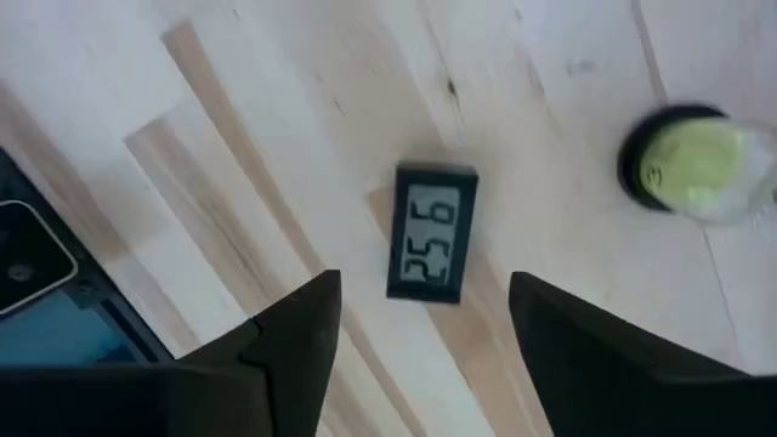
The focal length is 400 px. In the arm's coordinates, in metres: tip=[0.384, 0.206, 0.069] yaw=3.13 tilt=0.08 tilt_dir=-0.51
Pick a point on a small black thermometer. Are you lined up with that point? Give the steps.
Small black thermometer: at (434, 248)
Spot straight below the gripper: (425, 216)
Error right in the image ~ 0.004 m
Error up in the image ~ -0.015 m
Image right, in the arm's axes = (cos(yaw), sin(yaw)) = (cos(3.13), sin(3.13)) = (-1.000, 0.012)
Image up, in the arm's axes = (-sin(yaw), cos(yaw)) = (-0.012, -1.000)
Move = error right * image right + error up * image up = 0.004 * (-1.000, 0.012) + (-0.015) * (-0.012, -1.000) = (-0.004, 0.015) m
New position = tip + move = (0.384, 0.206) + (-0.004, 0.015) = (0.380, 0.221) m
Distance to move = sqrt((-0.004)**2 + 0.015**2) = 0.016 m
Lined up (within 0.02 m)? 0.016 < 0.02, so yes
